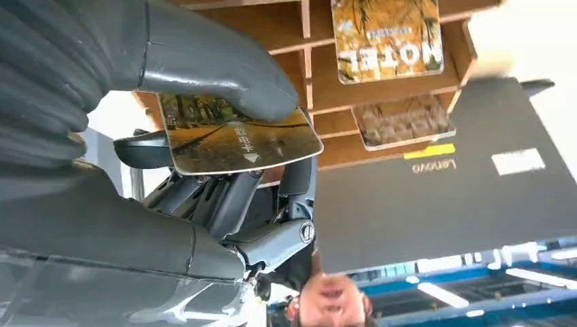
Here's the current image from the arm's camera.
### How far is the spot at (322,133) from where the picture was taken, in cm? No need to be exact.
Around 21 cm.

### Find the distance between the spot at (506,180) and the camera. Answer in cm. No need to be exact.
The depth is 42 cm.

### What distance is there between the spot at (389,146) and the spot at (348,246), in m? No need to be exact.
It's about 0.24 m.

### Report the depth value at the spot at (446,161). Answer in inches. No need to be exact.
The depth is 17 in.

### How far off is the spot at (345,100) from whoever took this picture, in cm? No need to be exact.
Looks like 19 cm.

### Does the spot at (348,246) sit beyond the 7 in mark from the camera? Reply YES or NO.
YES

